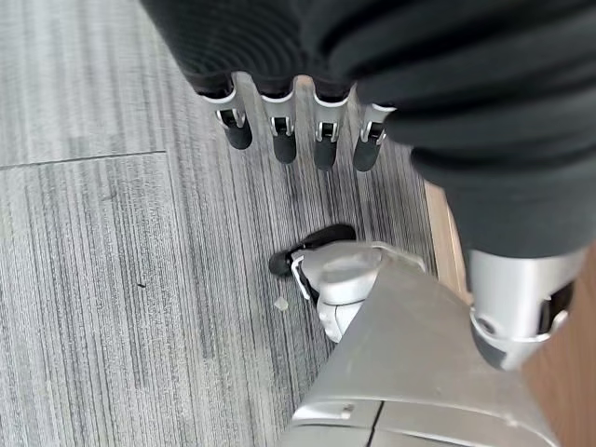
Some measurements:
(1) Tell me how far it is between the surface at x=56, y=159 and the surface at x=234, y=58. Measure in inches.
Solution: approx 25.6in
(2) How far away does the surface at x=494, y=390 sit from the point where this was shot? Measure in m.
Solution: 0.118m from the camera.
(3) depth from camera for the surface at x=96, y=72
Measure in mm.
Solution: The camera is 553mm from the surface at x=96, y=72.
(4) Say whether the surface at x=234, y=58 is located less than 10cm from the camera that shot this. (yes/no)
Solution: Yes.
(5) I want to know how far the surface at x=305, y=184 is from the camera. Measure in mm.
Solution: It's 598mm away.
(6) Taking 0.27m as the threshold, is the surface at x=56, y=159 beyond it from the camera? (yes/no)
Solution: Yes.
